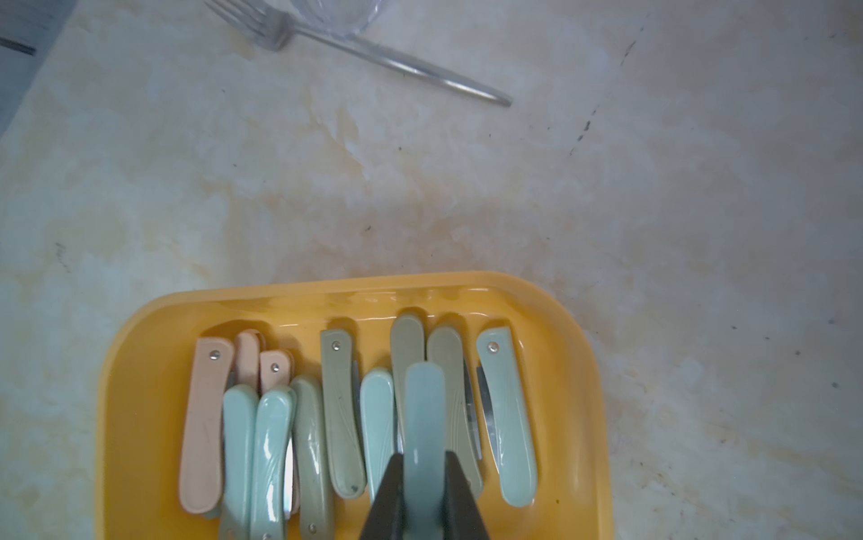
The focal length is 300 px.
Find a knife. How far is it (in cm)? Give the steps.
Pixel: (501, 394)
Endpoints: (486, 421), (526, 413)
Apparent span = sqrt((526 - 486)^2 + (421 - 413)^2) = 41 px
Physical span ≈ 2.4 cm
Distance from the camera = focal length * physical span / apparent span = 300 * 2.4 / 41 = 17.6 cm
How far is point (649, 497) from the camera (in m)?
0.176
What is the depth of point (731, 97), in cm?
17.9
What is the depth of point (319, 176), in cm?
21.6
